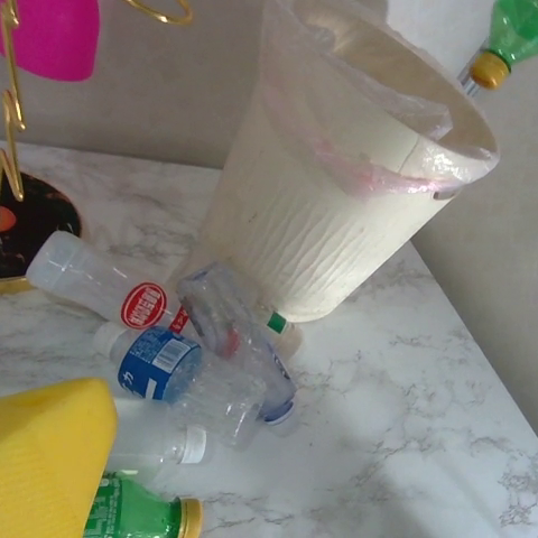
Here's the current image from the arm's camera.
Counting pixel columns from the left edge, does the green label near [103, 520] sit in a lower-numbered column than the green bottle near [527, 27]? yes
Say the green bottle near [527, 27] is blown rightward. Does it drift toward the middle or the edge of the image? the edge
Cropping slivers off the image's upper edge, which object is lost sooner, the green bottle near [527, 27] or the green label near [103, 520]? the green bottle
